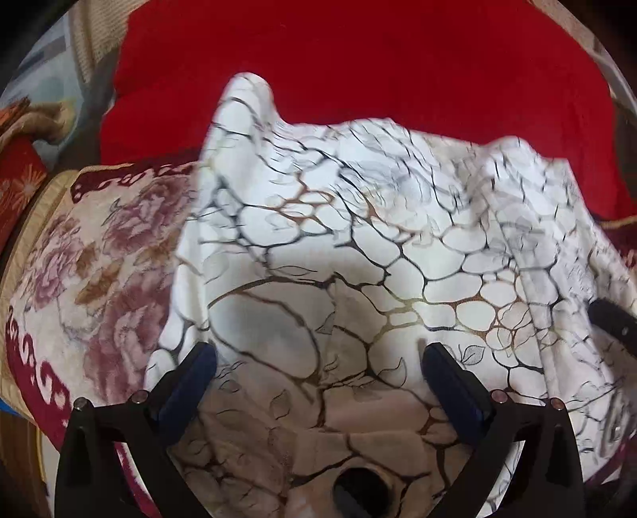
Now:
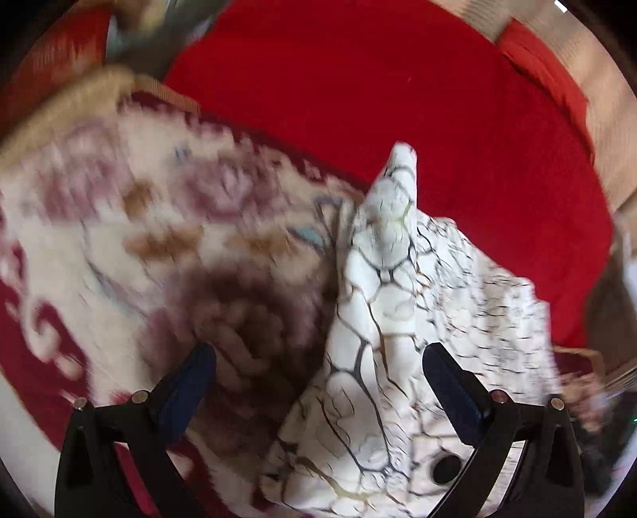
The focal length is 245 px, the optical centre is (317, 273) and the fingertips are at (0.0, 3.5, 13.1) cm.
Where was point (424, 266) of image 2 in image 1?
[316, 181]
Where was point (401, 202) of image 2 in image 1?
[213, 141]
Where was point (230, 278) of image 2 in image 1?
[135, 289]
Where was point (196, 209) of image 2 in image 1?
[119, 247]
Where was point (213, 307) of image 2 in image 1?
[125, 318]
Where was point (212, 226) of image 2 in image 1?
[129, 253]
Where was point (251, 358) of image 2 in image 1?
[142, 353]
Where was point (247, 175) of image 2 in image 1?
[161, 195]
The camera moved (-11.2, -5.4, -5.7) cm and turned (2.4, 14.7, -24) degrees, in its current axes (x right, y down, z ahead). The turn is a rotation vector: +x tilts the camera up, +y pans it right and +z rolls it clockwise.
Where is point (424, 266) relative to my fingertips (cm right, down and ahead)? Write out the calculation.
Same point in image 1: (316, 181)
Lens distortion: small
Without the rotation = (316, 181) rotated by (-2.4, -14.7, 24) degrees = (290, 186)
Shift in x = 290 - 424 = -134 px
Pixels from centre = 290 - 317 = -27 px
Depth = (focal length * move right - pixels from centre * move ahead) / shift = (245 * (-11.2) - (-27) * (-5.7)) / (-134) = (-2744 - 153.9) / (-134) = -2897.9 / (-134) = 21.6 cm
Right of the camera: about 10.2 cm
Down from the camera: about -0.7 cm
Offset = (right, down, depth) - fingertips = (10.2, -0.7, 21.6) - (0.0, 3.5, 13.1) = (10.2, -4.2, 8.5) cm
Is that point where the fingertips would close? no
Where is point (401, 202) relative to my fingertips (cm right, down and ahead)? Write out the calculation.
Same point in image 1: (213, 141)
Lens distortion: significant, but it mostly cancels in the depth
Without the rotation = (213, 141) rotated by (-2.4, -14.7, 24) degrees = (206, 92)
Shift in x = 206 - 401 = -195 px
Pixels from centre = 206 - 317 = -111 px
Depth = (focal length * move right - pixels from centre * move ahead) / shift = (245 * (-11.2) - (-111) * (-5.7)) / (-195) = (-2744 - 632.7) / (-195) = -3376.7 / (-195) = 17.3 cm
Right of the camera: about 6.4 cm
Down from the camera: about -5.4 cm
Offset = (right, down, depth) - fingertips = (6.4, -5.4, 17.3) - (0.0, 3.5, 13.1) = (6.4, -8.9, 4.2) cm
Is that point where the fingertips would close? no
